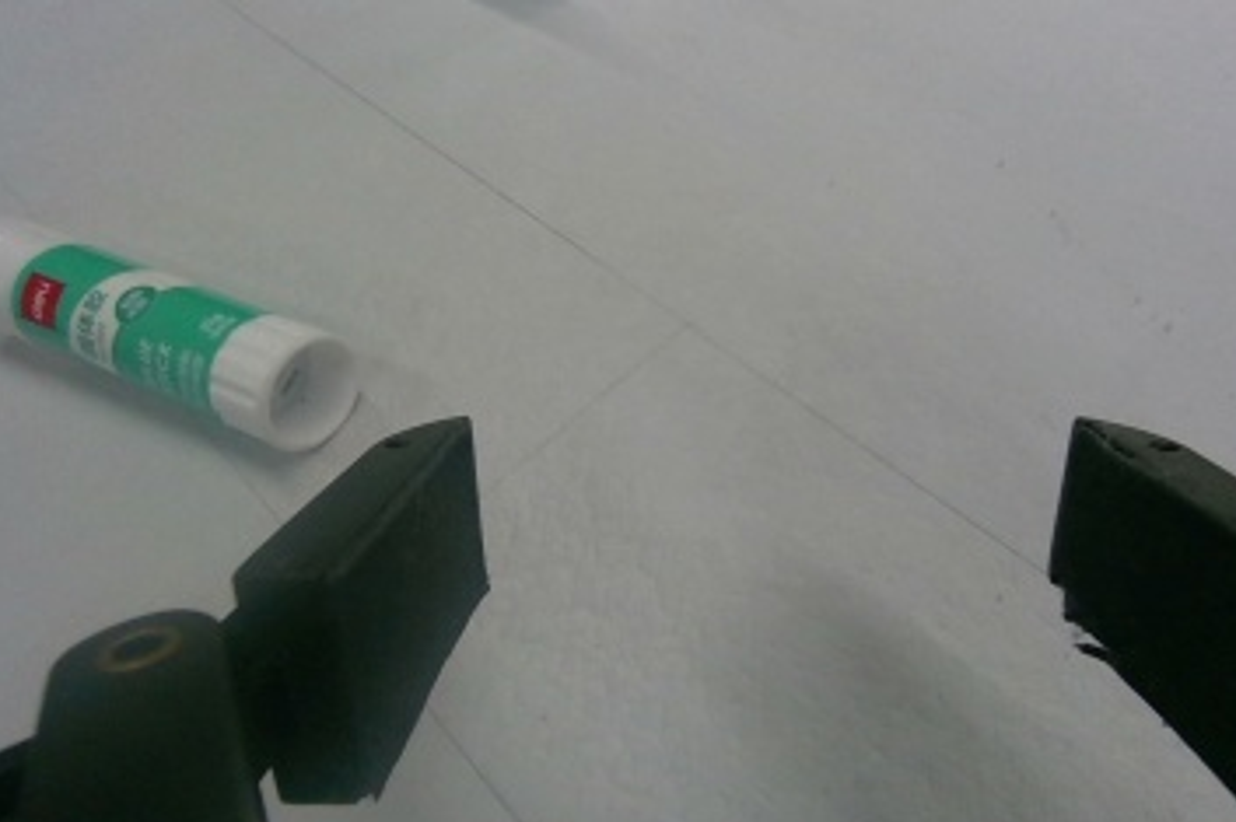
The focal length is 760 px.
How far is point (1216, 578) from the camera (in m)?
0.072
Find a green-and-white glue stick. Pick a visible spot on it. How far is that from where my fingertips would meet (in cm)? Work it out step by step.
Where the fingertips would meet: at (759, 463), depth ~ 11.2 cm
Green-and-white glue stick: at (232, 358), depth ~ 14.7 cm
Forward = object depth - fingertip depth = 14.7 - 11.2 = 3.5 cm
Right of the fingertips ~ -9.9 cm
Down from the fingertips ~ -1.8 cm
Distance = sqrt(forward**2 + right**2 + down**2) = sqrt(3.5**2 + (-9.9)**2 + (-1.8)**2) = 10.7 cm
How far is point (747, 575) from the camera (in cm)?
14.8
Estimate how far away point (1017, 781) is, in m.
0.127
